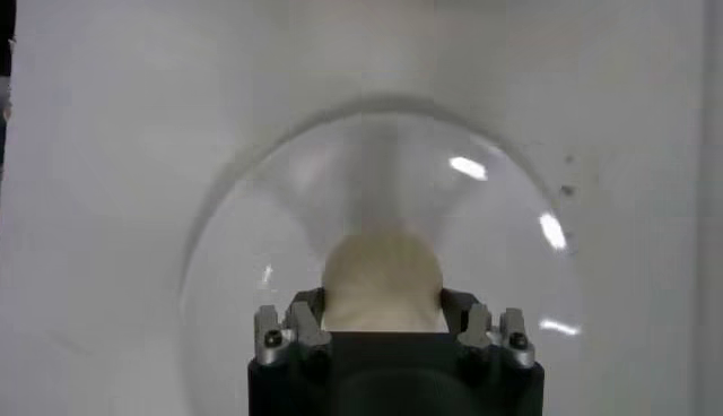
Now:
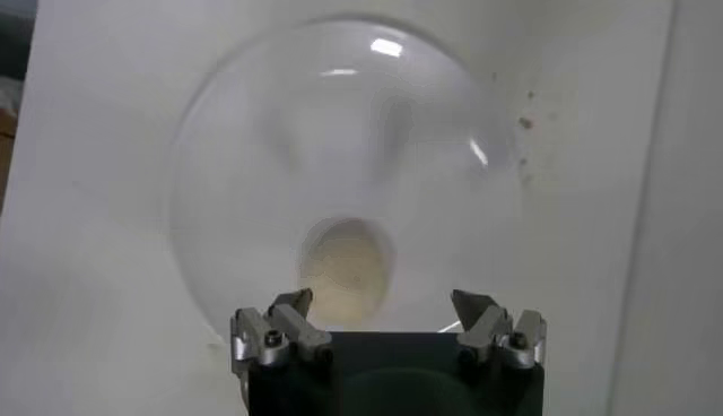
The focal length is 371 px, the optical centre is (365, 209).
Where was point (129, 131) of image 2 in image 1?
[129, 266]
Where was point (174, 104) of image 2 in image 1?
[178, 227]
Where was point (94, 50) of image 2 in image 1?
[80, 178]
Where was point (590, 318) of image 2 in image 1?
[660, 395]
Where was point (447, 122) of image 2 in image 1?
[486, 206]
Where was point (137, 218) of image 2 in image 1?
[148, 364]
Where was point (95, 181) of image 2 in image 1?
[95, 329]
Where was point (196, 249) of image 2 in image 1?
[219, 390]
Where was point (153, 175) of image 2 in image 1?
[161, 312]
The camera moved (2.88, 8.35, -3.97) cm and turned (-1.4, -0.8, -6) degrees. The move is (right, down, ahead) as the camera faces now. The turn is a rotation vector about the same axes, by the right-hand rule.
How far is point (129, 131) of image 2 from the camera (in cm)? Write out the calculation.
Match in image 1: (129, 266)
Lens distortion: small
With the camera's turn undone = (129, 266) rotated by (1.4, 0.8, 6) degrees = (133, 232)
Shift in y = 232 - 131 = 101 px
Pixels from centre = 232 - 209 = 23 px
Depth = (focal length · move down - pixels from centre · move ahead) / shift = (371 · 8.35 - 23 · (-3.97)) / 101 = (3097.85 - (-91.31)) / 101 = 3189.16 / 101 = 31.6 cm
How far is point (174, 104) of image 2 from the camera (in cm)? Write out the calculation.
Match in image 1: (178, 227)
Lens distortion: small
With the camera's turn undone = (178, 227) rotated by (1.4, 0.8, 6) degrees = (184, 199)
Shift in y = 199 - 104 = 95 px
Pixels from centre = 199 - 209 = -10 px
Depth = (focal length · move down - pixels from centre · move ahead) / shift = (371 · 8.35 - (-10) · (-3.97)) / 95 = (3097.85 - 39.7) / 95 = 3058.15 / 95 = 32.2 cm
